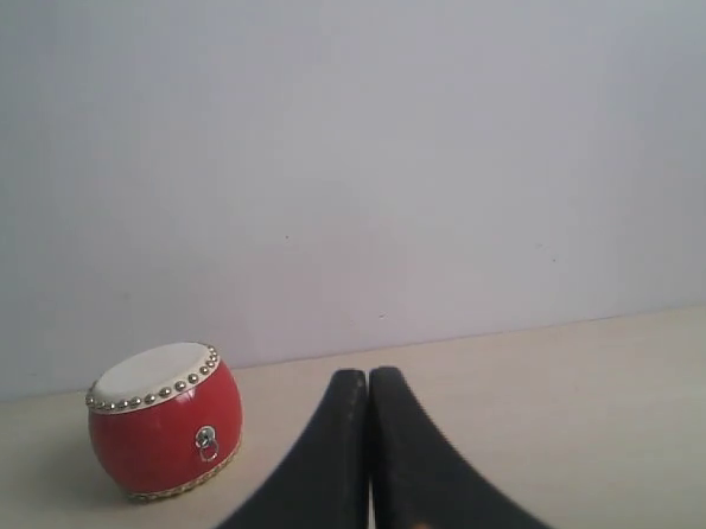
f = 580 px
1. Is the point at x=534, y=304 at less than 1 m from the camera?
yep
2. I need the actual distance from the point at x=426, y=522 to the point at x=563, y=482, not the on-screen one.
around 0.426 m
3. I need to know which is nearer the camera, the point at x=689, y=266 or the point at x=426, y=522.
the point at x=426, y=522
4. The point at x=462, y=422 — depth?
around 0.541 m
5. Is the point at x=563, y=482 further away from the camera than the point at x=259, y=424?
nope
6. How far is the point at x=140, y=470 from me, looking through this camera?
around 0.514 m
